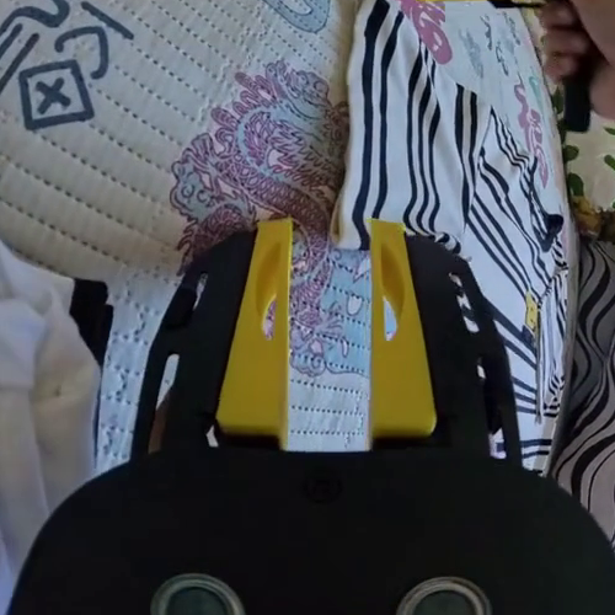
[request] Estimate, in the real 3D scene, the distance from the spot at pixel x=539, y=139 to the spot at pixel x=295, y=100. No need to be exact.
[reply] 62 centimeters
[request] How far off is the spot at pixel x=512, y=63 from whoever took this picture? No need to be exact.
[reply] 46 centimeters
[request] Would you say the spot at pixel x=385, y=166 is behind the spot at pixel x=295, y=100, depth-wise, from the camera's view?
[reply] yes
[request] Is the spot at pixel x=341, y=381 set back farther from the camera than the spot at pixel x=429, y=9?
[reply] no
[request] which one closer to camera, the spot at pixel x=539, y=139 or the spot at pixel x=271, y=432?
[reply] the spot at pixel x=271, y=432
